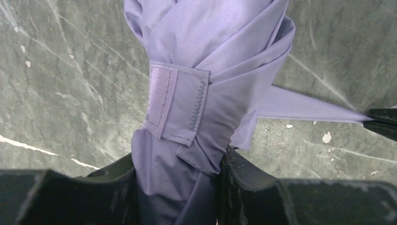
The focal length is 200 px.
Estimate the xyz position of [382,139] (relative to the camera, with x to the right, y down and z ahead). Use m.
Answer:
(0.131, 0.018, 0.143)

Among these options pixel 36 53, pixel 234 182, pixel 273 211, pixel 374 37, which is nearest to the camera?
pixel 273 211

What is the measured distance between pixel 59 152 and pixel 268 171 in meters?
0.171

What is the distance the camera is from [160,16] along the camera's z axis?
7.5 cm

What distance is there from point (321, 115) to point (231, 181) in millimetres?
106

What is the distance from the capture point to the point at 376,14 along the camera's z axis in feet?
0.404

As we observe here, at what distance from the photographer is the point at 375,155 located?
146 millimetres

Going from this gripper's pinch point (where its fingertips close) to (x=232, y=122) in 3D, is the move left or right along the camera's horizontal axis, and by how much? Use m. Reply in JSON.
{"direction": "right", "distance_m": 0.020}

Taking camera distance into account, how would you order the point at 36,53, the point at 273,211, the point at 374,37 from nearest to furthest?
the point at 273,211, the point at 374,37, the point at 36,53

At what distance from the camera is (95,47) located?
14.2 cm

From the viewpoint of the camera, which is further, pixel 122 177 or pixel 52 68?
pixel 52 68

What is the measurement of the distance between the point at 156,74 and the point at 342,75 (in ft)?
0.414

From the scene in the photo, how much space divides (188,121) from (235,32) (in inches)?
1.43

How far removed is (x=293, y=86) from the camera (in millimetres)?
138

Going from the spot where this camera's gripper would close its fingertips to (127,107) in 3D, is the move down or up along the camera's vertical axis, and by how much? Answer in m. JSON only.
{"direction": "up", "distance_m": 0.022}

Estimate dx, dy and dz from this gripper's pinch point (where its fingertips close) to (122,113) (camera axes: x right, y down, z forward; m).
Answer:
(-0.051, -0.018, 0.004)

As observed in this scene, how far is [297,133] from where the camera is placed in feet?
0.481

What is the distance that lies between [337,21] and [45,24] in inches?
7.70

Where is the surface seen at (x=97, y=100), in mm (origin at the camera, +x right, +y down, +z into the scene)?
(-76, -10, 153)

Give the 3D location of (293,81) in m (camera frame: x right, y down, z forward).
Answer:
(0.066, -0.022, 0.137)

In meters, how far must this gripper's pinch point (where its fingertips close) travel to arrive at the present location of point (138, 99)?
0.047

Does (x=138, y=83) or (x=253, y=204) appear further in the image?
(x=138, y=83)

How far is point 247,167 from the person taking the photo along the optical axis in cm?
8.7

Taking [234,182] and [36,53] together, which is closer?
[234,182]

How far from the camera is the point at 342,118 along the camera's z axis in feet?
0.461

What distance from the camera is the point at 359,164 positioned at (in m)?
0.149

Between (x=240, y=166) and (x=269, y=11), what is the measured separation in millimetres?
62
